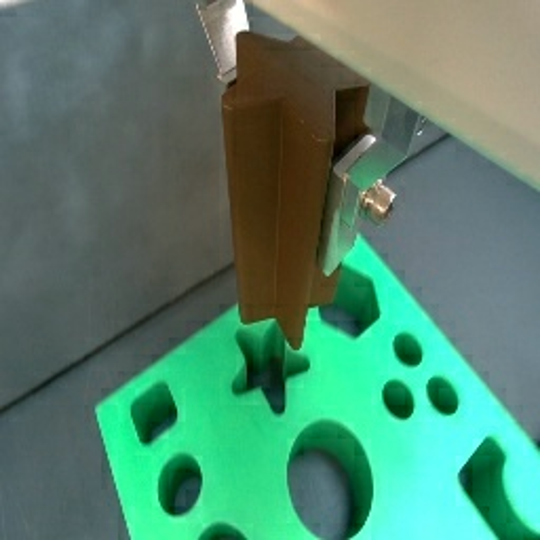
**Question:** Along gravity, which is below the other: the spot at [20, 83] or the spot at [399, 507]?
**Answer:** the spot at [399, 507]

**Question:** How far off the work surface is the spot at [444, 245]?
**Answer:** around 0.0 centimeters

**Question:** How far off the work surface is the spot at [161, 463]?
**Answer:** around 5.0 centimeters

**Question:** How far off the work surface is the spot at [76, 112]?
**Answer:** around 11.3 centimeters

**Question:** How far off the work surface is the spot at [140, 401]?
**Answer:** around 4.4 centimeters

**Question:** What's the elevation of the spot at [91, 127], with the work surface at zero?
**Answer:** around 10.5 centimeters

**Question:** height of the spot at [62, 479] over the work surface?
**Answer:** around 0.0 centimeters

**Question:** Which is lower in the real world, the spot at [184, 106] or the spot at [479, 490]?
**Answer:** the spot at [479, 490]

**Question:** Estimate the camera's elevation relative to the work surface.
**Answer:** around 26.6 centimeters

